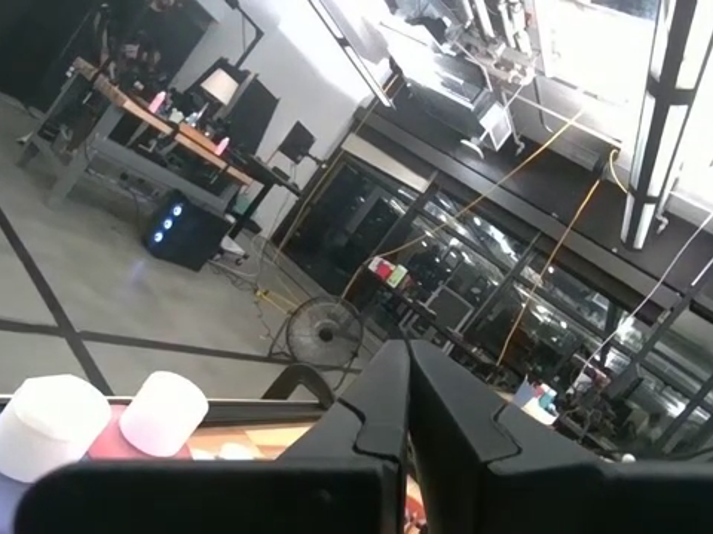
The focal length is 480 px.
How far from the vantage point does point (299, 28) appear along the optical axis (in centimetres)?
425.8

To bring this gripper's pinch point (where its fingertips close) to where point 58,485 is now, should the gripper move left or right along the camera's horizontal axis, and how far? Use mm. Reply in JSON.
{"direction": "left", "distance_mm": 35}

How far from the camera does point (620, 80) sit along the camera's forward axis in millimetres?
2935

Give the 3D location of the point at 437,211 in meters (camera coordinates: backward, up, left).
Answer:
(-4.600, 0.532, -0.778)

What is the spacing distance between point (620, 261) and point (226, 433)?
13.500 feet

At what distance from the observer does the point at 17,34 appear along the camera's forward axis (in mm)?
3618

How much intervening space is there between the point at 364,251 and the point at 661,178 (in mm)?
2708

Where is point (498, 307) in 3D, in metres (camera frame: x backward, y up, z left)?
(-4.176, -0.358, -1.244)

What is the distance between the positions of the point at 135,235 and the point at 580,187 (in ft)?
11.889

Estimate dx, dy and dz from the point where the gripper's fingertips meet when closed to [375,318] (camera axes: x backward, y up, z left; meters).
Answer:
(-4.376, -0.457, -0.163)

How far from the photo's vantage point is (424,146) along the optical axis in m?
4.756

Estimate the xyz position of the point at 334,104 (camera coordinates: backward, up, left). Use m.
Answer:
(-4.845, 1.629, 0.212)

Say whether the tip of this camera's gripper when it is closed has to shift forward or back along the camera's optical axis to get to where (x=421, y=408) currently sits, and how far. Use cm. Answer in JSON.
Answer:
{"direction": "back", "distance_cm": 2.1}

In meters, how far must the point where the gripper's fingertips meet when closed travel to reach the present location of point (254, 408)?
0.513

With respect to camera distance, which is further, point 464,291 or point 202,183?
point 464,291

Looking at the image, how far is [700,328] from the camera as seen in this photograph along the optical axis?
3.546m

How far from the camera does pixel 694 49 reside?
5.731ft

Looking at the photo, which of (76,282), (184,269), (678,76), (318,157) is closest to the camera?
(678,76)

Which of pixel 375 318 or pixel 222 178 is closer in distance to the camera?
pixel 222 178

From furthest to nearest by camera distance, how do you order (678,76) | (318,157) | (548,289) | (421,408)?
1. (318,157)
2. (548,289)
3. (678,76)
4. (421,408)

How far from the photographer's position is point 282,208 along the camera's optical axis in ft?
16.744

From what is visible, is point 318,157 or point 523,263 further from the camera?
point 318,157

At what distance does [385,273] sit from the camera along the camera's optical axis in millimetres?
4320

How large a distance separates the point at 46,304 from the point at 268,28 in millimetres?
3093

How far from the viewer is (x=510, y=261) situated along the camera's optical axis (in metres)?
4.254

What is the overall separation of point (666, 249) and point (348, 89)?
3244mm

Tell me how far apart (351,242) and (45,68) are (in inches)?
113.62
